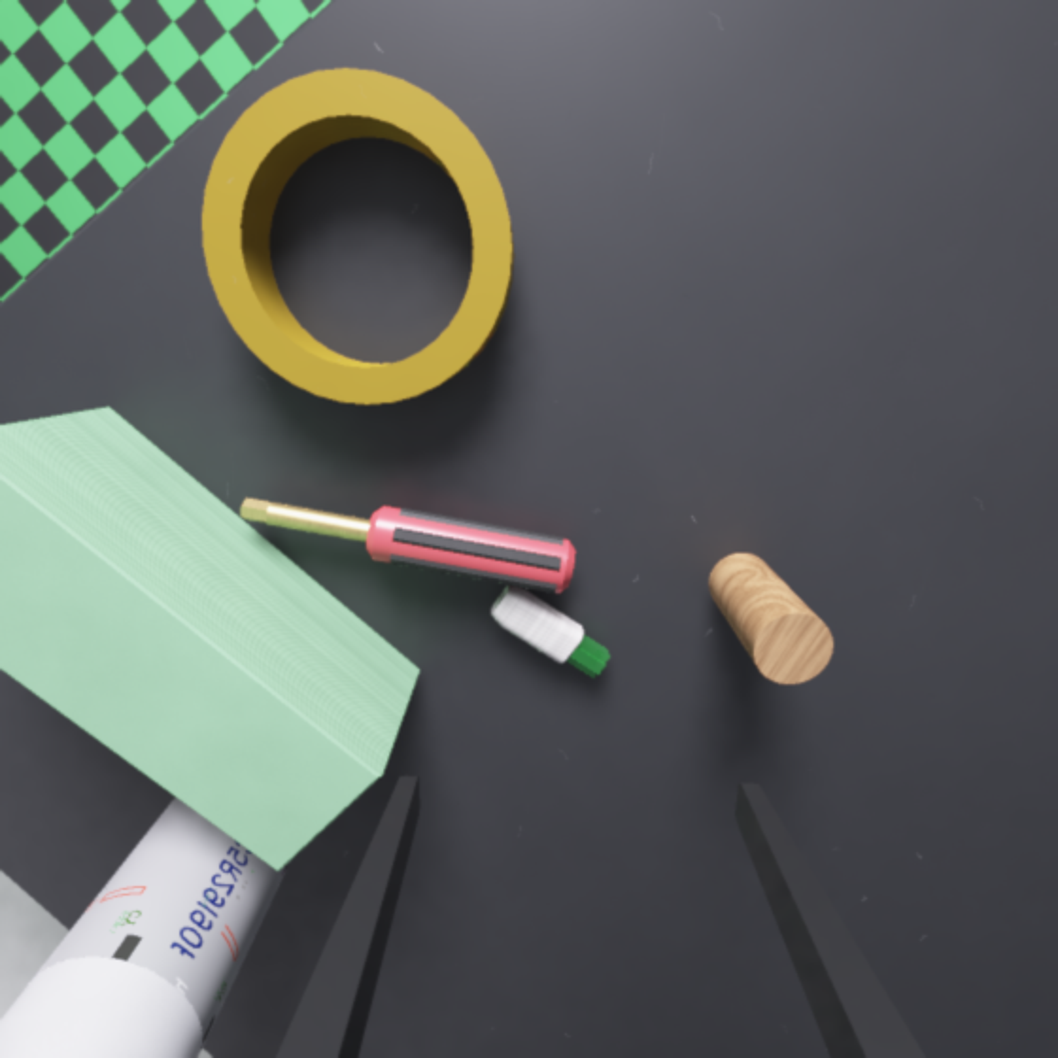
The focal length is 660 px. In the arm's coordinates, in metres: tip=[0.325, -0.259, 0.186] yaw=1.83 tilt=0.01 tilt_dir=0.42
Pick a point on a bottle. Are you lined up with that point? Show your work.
Bottle: at (150, 951)
Where the gripper would land: (560, 583)
Offset right in the picture ≈ -0.126 m
Offset up in the picture ≈ -0.086 m
Picture right, in the arm's axes = (cos(yaw), sin(yaw)) = (cos(1.83), sin(1.83)) = (-0.256, 0.967)
Picture up, in the arm's axes = (-sin(yaw), cos(yaw)) = (-0.967, -0.256)
Move = offset right × picture right + offset up × picture up = -0.126 × (-0.256, 0.967) + (-0.086) × (-0.967, -0.256) = (0.115, -0.100) m
New position = tip + move = (0.325, -0.259) + (0.115, -0.100) = (0.440, -0.359) m
Length of the move = √(0.115² + (-0.100)²) = 0.152 m
Lined up (within 0.02 m)? 0.152 ≥ 0.02, so no
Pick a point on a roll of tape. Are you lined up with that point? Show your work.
Roll of tape: at (267, 172)
Where the gripper would land: (560, 583)
Offset right in the picture ≈ -0.101 m
Offset up in the picture ≈ 0.148 m
Picture right, in the arm's axes = (cos(yaw), sin(yaw)) = (cos(1.83), sin(1.83)) = (-0.256, 0.967)
Picture up, in the arm's axes = (-sin(yaw), cos(yaw)) = (-0.967, -0.256)
Move = offset right × picture right + offset up × picture up = -0.101 × (-0.256, 0.967) + 0.148 × (-0.967, -0.256) = (-0.117, -0.136) m
New position = tip + move = (0.325, -0.259) + (-0.117, -0.136) = (0.208, -0.395) m
Length of the move = √((-0.117)² + (-0.136)²) = 0.179 m
Lined up (within 0.02 m)? 0.179 ≥ 0.02, so no
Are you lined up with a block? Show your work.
Block: at (186, 635)
Where the gripper would land: (560, 583)
Offset right in the picture ≈ -0.117 m
Offset up in the picture ≈ 0.009 m (measured parallel to the ground, though from here the point appears below the landing spot)
Picture right, in the arm's axes = (cos(yaw), sin(yaw)) = (cos(1.83), sin(1.83)) = (-0.256, 0.967)
Picture up, in the arm's axes = (-sin(yaw), cos(yaw)) = (-0.967, -0.256)
Move = offset right × picture right + offset up × picture up = -0.117 × (-0.256, 0.967) + 0.009 × (-0.967, -0.256) = (0.021, -0.115) m
New position = tip + move = (0.325, -0.259) + (0.021, -0.115) = (0.346, -0.374) m
Length of the move = √(0.021² + (-0.115)²) = 0.117 m
Lined up (within 0.02 m)? 0.117 ≥ 0.02, so no
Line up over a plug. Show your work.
Plug: at (548, 630)
Where the gripper would land: (560, 583)
Offset right in the picture ≈ -0.004 m
Offset up in the picture ≈ -0.015 m
Picture right, in the arm's axes = (cos(yaw), sin(yaw)) = (cos(1.83), sin(1.83)) = (-0.256, 0.967)
Picture up, in the arm's axes = (-sin(yaw), cos(yaw)) = (-0.967, -0.256)
Move = offset right × picture right + offset up × picture up = -0.004 × (-0.256, 0.967) + (-0.015) × (-0.967, -0.256) = (0.016, 0.000) m
New position = tip + move = (0.325, -0.259) + (0.016, 0.000) = (0.341, -0.259) m
Length of the move = √(0.016² + 0.000²) = 0.016 m
Lined up already (within 0.02 m)? 0.016 < 0.02, so yes
